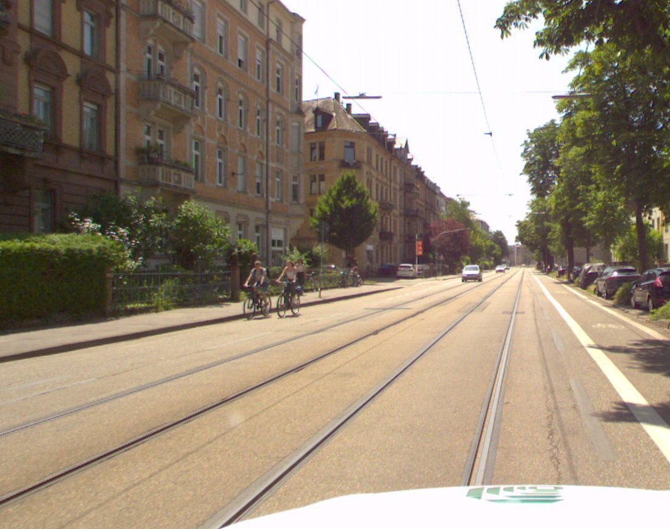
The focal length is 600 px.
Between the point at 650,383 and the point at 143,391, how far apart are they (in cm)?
626

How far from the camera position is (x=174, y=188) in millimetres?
31179

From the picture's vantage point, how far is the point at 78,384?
8.69 m

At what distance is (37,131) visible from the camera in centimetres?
2570

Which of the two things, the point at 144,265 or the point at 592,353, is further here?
the point at 144,265

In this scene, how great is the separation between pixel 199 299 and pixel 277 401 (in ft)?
54.8

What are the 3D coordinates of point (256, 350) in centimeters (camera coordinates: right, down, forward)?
(-123, 152, 1150)

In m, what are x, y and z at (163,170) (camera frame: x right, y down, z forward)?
(-7.21, -4.24, 30.56)

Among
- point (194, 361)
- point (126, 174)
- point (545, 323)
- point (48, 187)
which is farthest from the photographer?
point (126, 174)

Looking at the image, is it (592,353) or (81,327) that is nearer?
(592,353)

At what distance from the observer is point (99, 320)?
17690 millimetres

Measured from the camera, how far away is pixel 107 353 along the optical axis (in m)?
11.9

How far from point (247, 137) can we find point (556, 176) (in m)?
26.8

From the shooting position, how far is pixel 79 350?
12.8 meters

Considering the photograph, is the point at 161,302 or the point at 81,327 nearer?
the point at 81,327

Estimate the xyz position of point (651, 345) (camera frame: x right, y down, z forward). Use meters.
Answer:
(5.91, 1.54, 10.11)

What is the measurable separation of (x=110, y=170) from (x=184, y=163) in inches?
148

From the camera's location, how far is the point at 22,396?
8131 millimetres

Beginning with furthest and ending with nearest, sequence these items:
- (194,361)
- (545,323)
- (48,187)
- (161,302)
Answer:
(48,187), (161,302), (545,323), (194,361)

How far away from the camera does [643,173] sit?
19548 millimetres

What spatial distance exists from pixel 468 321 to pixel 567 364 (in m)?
6.97

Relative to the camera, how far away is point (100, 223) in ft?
72.9

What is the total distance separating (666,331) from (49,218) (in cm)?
2253
